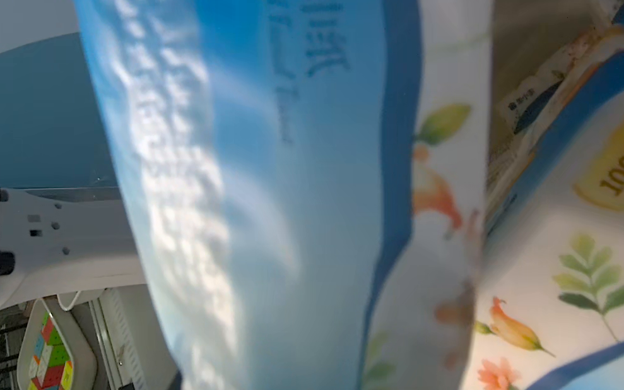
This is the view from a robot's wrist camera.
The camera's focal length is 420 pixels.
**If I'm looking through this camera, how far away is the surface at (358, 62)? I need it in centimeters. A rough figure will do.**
~5 cm

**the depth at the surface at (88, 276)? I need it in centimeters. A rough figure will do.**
~30 cm

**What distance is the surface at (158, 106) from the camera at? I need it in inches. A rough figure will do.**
~2 in

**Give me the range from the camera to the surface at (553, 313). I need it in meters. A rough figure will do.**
~0.14 m

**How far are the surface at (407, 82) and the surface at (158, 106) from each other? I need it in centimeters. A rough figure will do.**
~3 cm

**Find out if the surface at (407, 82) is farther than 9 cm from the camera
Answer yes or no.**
No

